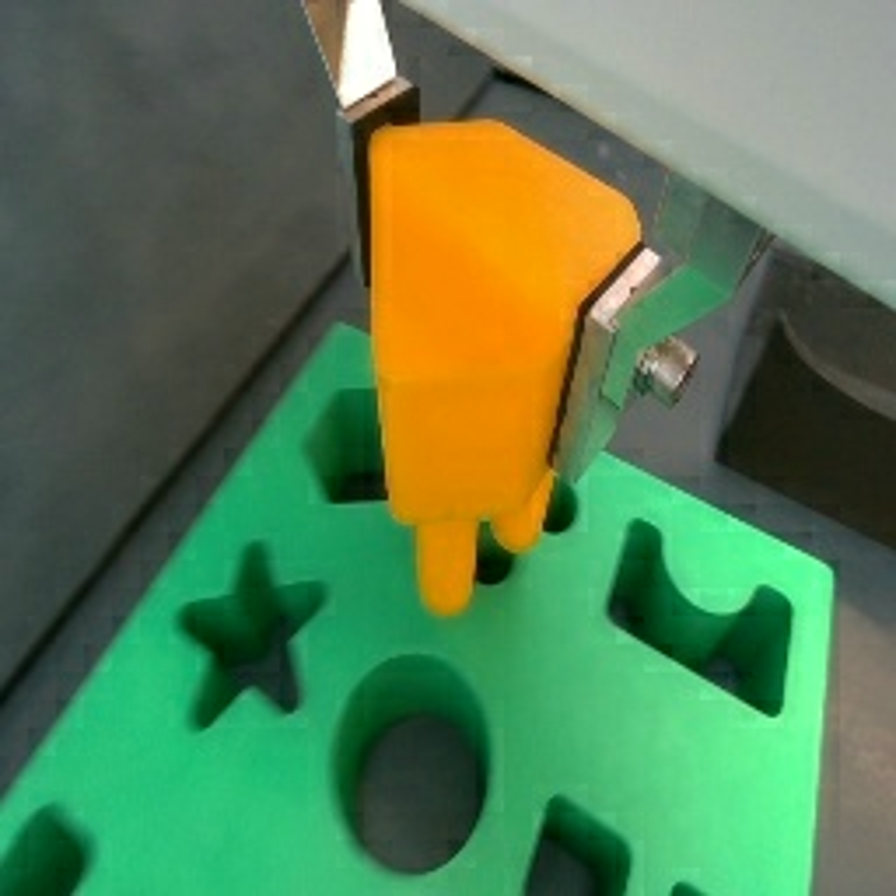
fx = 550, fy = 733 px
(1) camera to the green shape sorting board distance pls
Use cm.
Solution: Approximately 18.7 cm
